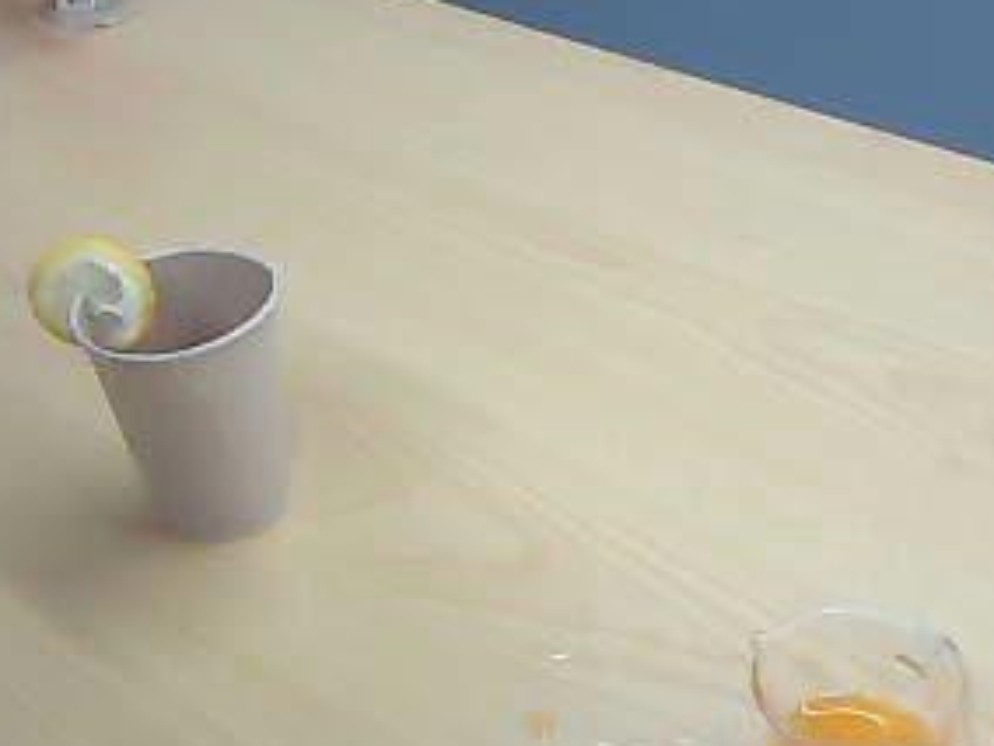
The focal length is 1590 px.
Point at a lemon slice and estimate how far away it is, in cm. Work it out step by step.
Pixel: (96, 278)
Opposite edges: (29, 292), (155, 292)
Size in the image = 155 − 29 = 126 px
Actual size ≈ 4.5 cm
Depth = focal length × actual size ÷ size in the image = 1590 × 4.5 ÷ 126 = 56.8 cm
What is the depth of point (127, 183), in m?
0.86
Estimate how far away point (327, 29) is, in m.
1.01
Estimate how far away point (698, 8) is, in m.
1.62
